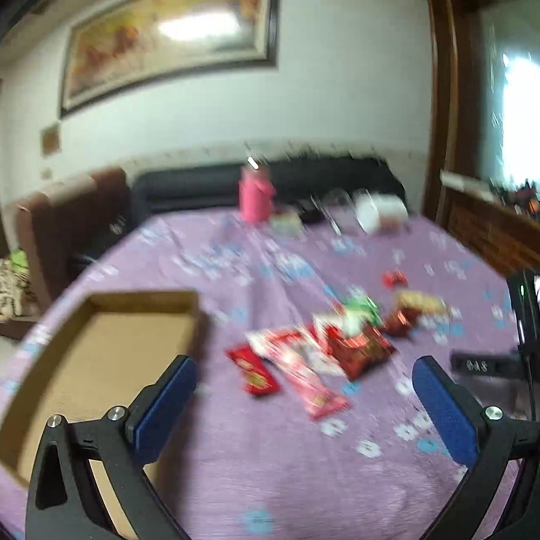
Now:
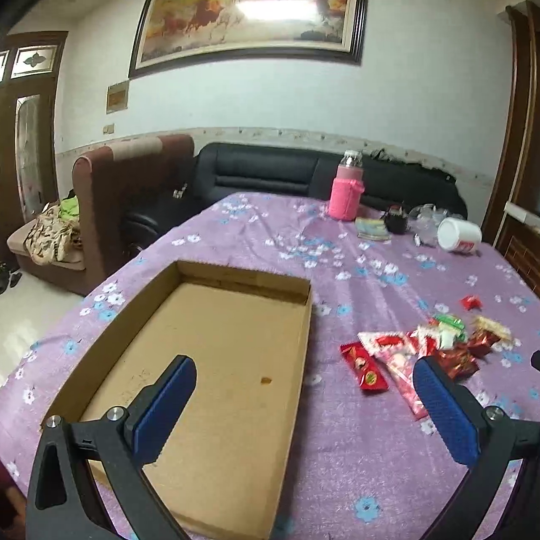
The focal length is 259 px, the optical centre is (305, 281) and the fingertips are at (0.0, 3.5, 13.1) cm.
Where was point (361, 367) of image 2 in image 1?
[249, 371]
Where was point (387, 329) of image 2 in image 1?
[284, 326]
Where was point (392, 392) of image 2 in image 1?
[286, 393]
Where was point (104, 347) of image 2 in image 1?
[34, 382]
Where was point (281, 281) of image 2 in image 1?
[173, 296]
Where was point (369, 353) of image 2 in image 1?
[256, 354]
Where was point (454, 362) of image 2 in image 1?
[361, 351]
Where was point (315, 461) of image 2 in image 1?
[198, 472]
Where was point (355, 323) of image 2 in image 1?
[250, 325]
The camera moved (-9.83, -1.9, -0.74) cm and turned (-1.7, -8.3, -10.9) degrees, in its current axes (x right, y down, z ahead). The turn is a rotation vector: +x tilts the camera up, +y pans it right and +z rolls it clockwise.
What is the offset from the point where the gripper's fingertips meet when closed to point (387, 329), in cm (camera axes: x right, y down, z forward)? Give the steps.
Match in image 1: (284, 326)
Lens distortion: small
With the camera's turn undone = (284, 326) rotated by (1.7, 8.3, 10.9) degrees = (314, 317)
Shift in x = 314 - 387 = -73 px
Pixels from centre = 314 - 305 = 9 px
Depth = (focal length × move right - pixels from centre × move ahead) / shift = (259 × (-9.83) - 9 × (-0.74)) / (-73) = (-2545.97 - (-6.66)) / (-73) = -2539.31 / (-73) = 34.8 cm
Right of the camera ≈ 11.6 cm
Down from the camera ≈ 6.7 cm
From the fingertips = (right, down, depth) - fingertips = (11.6, 6.7, 34.8) - (0.0, 3.5, 13.1) = (11.6, 3.2, 21.7) cm
Between the fingers? no
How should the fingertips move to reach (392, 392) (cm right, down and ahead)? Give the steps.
Match in image 1: (286, 393)
Lens distortion: too large to triangulate
Depth by eye ≈ 25.3 cm
Right of the camera ≈ 9.5 cm
Down from the camera ≈ 12.1 cm
From the fingertips = (right, down, depth) - fingertips = (9.5, 12.1, 25.3) - (0.0, 3.5, 13.1) = (9.5, 8.6, 12.2) cm
Between the fingers? no
